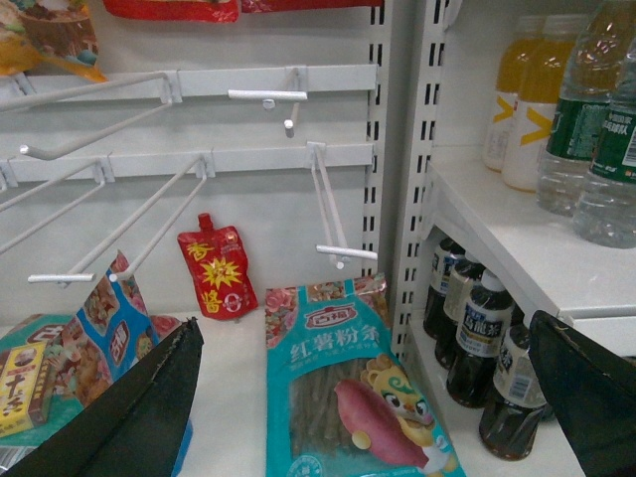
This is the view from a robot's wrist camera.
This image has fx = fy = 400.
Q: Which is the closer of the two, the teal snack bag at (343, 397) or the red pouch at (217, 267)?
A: The teal snack bag
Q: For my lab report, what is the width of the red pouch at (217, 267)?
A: 9.1 centimeters
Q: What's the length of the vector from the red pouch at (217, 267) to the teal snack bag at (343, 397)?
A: 28.5 centimeters
